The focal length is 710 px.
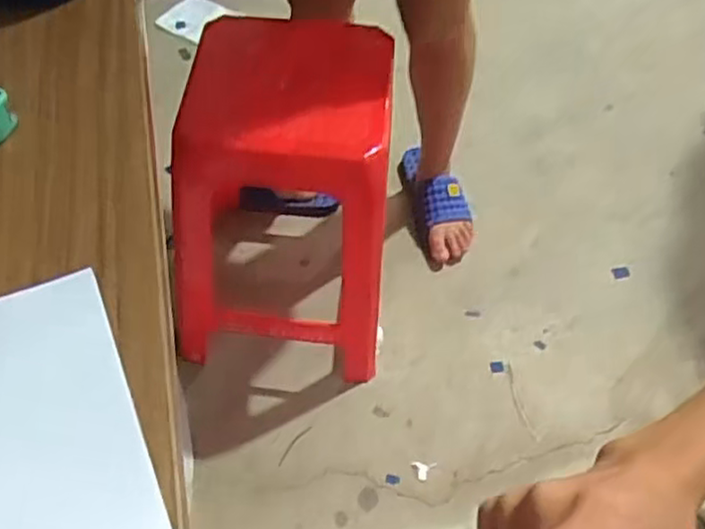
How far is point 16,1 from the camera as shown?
1.467 ft

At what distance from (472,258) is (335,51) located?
44.7 cm

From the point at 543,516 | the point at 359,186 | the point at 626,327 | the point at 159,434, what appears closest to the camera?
the point at 543,516

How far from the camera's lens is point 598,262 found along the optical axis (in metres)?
1.311

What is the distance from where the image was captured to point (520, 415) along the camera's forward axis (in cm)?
112.6

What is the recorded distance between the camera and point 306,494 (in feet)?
3.296

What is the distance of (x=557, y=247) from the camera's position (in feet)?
4.309

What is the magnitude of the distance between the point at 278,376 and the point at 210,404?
0.117 meters

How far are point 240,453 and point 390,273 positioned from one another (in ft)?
1.378

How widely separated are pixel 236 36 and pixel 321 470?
627 mm

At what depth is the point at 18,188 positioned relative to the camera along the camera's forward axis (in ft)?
1.175

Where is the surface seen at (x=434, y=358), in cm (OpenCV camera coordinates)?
(13.2, 15.5, 116.6)

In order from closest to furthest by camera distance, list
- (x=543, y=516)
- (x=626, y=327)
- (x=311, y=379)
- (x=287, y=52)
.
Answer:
(x=543, y=516) < (x=287, y=52) < (x=311, y=379) < (x=626, y=327)

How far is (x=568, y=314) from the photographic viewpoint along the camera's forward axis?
1.218 meters

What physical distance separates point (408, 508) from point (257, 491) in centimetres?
22.0

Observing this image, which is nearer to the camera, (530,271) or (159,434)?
(159,434)

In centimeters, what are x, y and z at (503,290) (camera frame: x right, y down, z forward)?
(25.7, 4.9, 125.5)

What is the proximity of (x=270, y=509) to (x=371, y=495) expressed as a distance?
0.490 ft

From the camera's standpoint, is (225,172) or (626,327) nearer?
(225,172)

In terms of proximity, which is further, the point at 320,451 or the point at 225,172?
the point at 320,451

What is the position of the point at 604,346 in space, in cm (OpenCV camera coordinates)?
(41.2, 14.0, 121.2)

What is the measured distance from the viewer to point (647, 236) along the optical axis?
1381mm

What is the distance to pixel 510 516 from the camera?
25.8 cm
